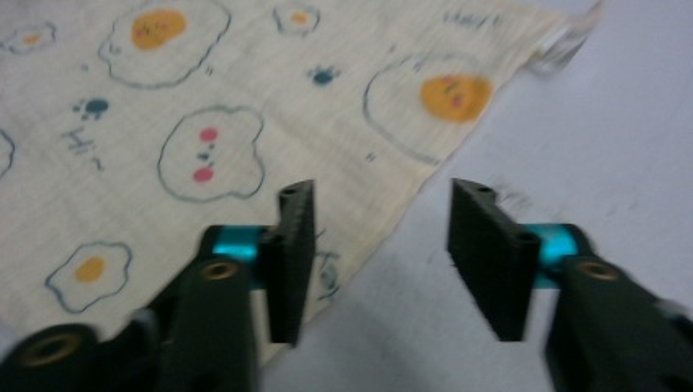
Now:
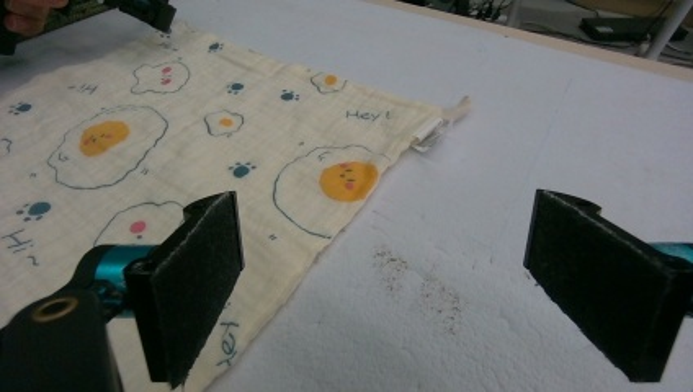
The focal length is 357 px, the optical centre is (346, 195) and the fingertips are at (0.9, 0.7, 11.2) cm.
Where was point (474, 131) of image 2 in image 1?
[608, 46]
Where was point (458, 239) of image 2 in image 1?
[591, 177]
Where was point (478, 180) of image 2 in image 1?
[614, 107]
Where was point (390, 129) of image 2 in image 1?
[501, 37]
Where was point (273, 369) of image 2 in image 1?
[379, 310]
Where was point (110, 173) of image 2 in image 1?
[170, 71]
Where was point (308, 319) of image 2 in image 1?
[415, 256]
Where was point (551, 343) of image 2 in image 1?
out of view
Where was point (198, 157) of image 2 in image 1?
[271, 58]
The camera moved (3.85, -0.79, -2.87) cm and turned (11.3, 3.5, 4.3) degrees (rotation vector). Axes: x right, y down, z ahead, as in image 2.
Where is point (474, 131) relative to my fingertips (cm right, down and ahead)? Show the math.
In image 1: (608, 46)
Lens distortion: small
Without the rotation = (608, 46) rotated by (-11.3, -3.5, -4.3) degrees = (553, 111)
Parallax in x = 553 - 474 = 79 px
Pixels from centre = 553 - 346 = 207 px
Depth = (focal length · move right - pixels from centre · move ahead) / parallax = (357 · 3.85 - 207 · (-2.87)) / 79 = (1374.45 - (-594.09)) / 79 = 1968.54 / 79 = 24.9 cm
Right of the camera = (x - centre x) · depth / focal length = (474 - 346) · 24.9 / 357 = 8.9 cm
Down from the camera = (y - centre y) · depth / focal length = (131 - 195) · 24.9 / 357 = -4.5 cm
Offset = (right, down, depth) - fingertips = (8.9, -4.5, 24.9) - (0.9, 0.7, 11.2) = (8.0, -5.2, 13.7) cm
Between the fingers? no
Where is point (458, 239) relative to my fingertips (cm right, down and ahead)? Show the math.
In image 1: (591, 177)
Lens distortion: small
Without the rotation = (591, 177) rotated by (-11.3, -3.5, -4.3) degrees = (562, 230)
Parallax in x = 562 - 458 = 104 px
Pixels from centre = 562 - 346 = 216 px
Depth = (focal length · move right - pixels from centre · move ahead) / parallax = (357 · 3.85 - 216 · (-2.87)) / 104 = (1374.45 - (-619.92)) / 104 = 1994.37 / 104 = 19.2 cm
Right of the camera = (x - centre x) · depth / focal length = (458 - 346) · 19.2 / 357 = 6.0 cm
Down from the camera = (y - centre y) · depth / focal length = (239 - 195) · 19.2 / 357 = 2.4 cm
Offset = (right, down, depth) - fingertips = (6.0, 2.4, 19.2) - (0.9, 0.7, 11.2) = (5.1, 1.7, 8.0) cm
Between the fingers? no
